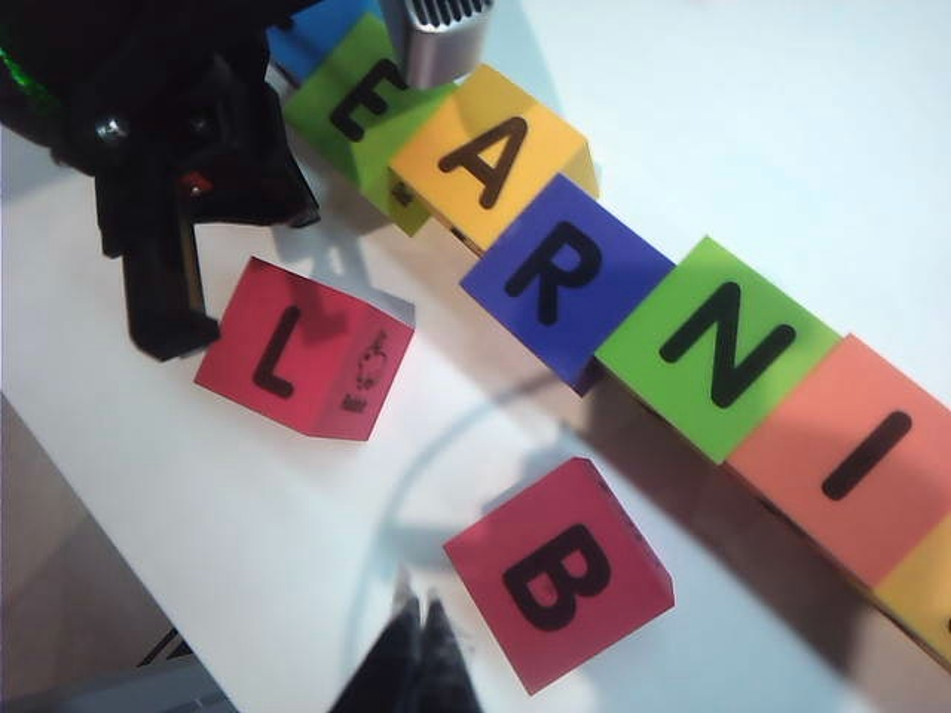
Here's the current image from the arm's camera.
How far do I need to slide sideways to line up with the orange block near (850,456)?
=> Right: 10.9 cm.
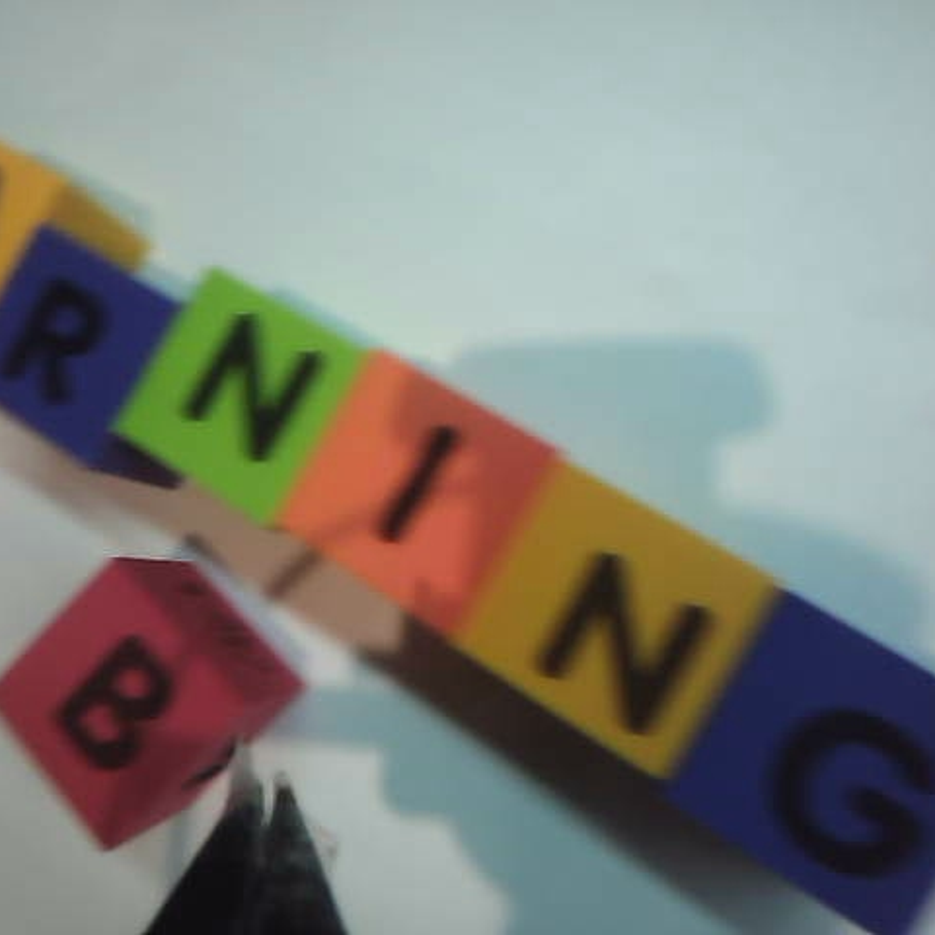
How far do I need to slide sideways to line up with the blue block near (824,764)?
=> Right: 10.3 cm.
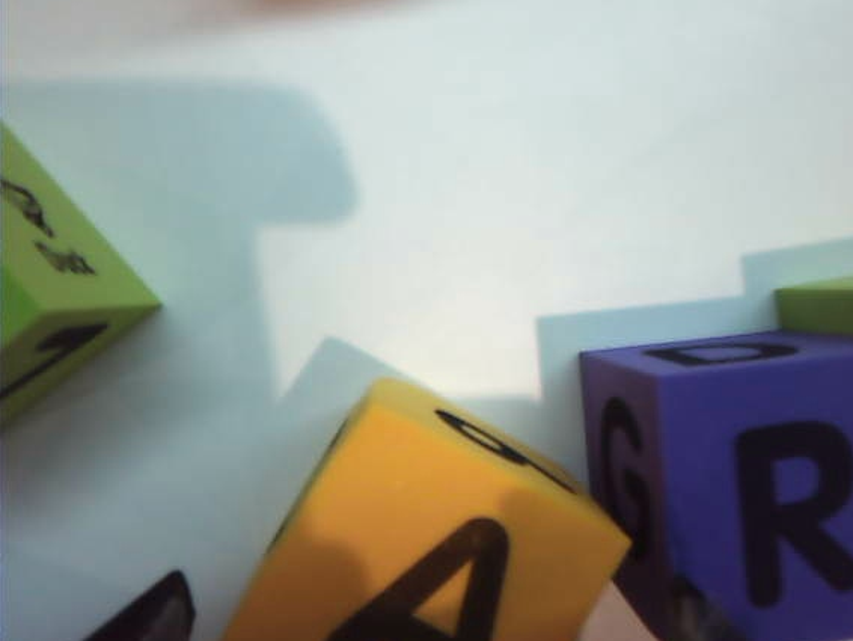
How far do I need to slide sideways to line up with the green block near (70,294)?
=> Left: 5.8 cm.
